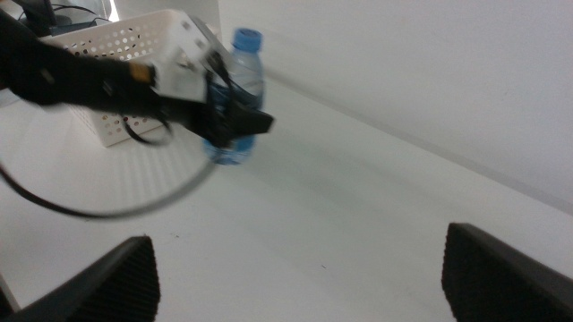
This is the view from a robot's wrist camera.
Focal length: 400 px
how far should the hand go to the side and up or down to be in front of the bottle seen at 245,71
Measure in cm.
Lining the jaws up with the bottle seen at 245,71 requires a translation of 5.0 cm left and 1.1 cm up.
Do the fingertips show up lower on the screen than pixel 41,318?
No.
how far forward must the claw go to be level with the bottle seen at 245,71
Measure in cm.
Along the gripper's pointing direction, the bottle seen at 245,71 lies ahead of the fingertips by 33.5 cm.
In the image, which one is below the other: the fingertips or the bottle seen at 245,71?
The fingertips appear below the bottle seen at 245,71 in the image.
